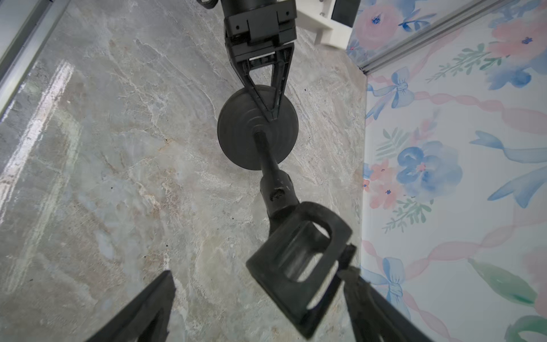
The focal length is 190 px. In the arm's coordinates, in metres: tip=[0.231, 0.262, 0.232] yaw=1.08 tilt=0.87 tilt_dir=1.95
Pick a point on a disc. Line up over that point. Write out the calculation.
Disc: pixel (242, 120)
Going straight down, the gripper lands at: (262, 280)
Gap right in the picture ≈ 0.057 m, after correcting for the viewing angle (in raw pixels, the point is left of the landing spot)
Gap up in the picture ≈ 0.134 m
Picture right, in the arm's axes = (cos(yaw), sin(yaw)) = (cos(1.08), sin(1.08)) = (0.471, 0.882)
Picture up, in the arm's axes = (-sin(yaw), cos(yaw)) = (-0.882, 0.471)
Move = gap right × picture right + gap up × picture up = 0.057 × (0.471, 0.882) + 0.134 × (-0.882, 0.471) = (-0.091, 0.113) m
Goal = tip + move = (0.231, 0.262) + (-0.091, 0.113) = (0.140, 0.375) m
Distance to move = √((-0.091)² + 0.113²) = 0.145 m
Lined up to begin with (within 0.02 m)? 0.145 ≥ 0.02, so no
